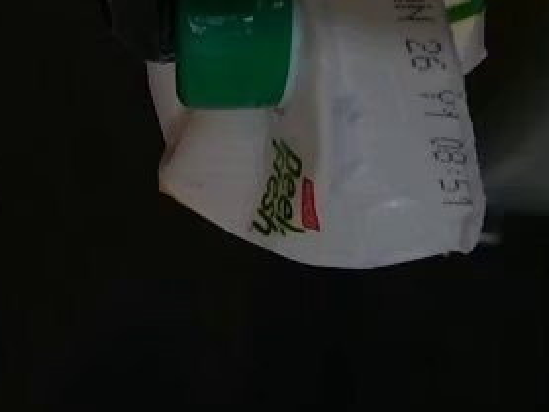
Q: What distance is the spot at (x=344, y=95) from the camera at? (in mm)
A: 83 millimetres
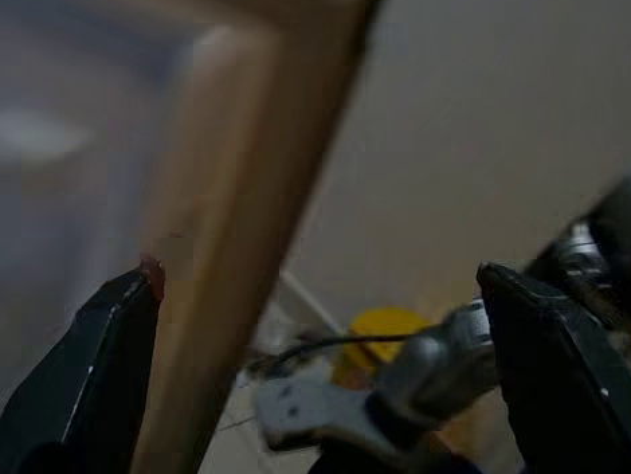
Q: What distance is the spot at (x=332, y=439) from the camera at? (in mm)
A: 375 millimetres
